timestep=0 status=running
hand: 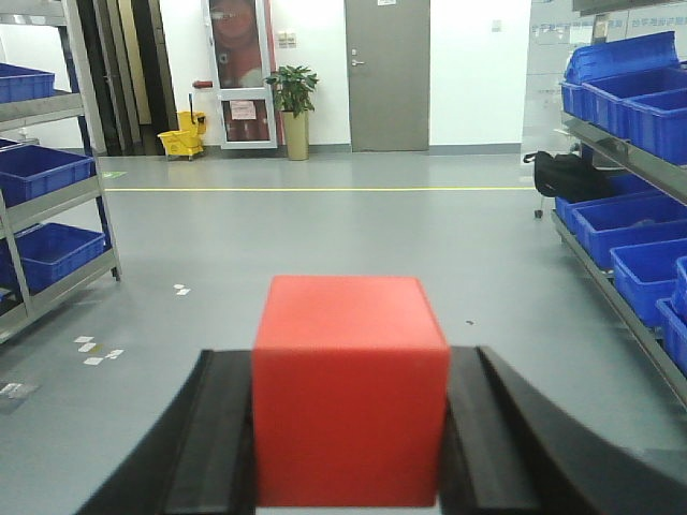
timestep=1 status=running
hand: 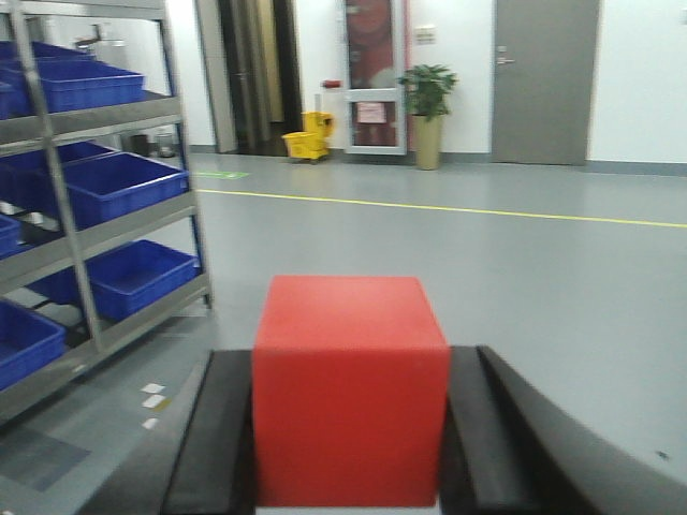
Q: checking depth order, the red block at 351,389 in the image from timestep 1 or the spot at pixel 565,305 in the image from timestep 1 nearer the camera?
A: The red block at 351,389 in the image from timestep 1
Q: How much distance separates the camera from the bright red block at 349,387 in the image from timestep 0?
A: 0.09m
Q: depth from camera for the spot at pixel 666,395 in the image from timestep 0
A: 1.67m
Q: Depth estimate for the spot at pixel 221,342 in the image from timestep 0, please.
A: 2.12m
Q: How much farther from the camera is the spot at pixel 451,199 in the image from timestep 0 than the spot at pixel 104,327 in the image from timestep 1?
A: 1.73m
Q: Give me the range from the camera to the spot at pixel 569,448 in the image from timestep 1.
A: 0.08m
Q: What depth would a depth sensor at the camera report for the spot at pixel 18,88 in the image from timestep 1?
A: 1.61m
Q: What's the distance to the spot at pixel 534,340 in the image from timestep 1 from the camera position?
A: 2.04m
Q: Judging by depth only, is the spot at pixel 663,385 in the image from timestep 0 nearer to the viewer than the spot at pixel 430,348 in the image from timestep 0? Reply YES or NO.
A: NO
